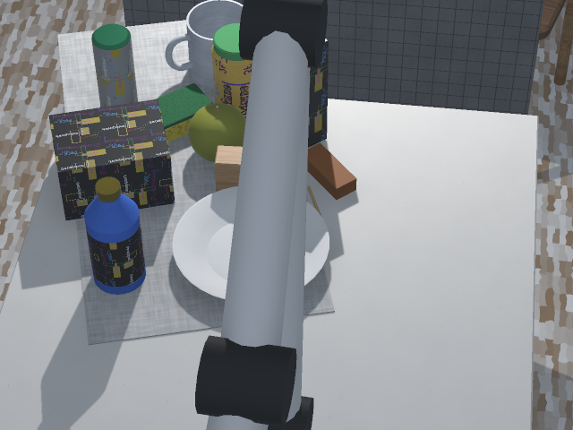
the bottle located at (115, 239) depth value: 5.9 ft
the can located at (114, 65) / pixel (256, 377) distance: 3.3 ft
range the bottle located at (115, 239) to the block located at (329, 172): 1.1 ft
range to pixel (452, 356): 6.0 ft
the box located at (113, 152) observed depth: 6.3 ft
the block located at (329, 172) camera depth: 6.6 ft
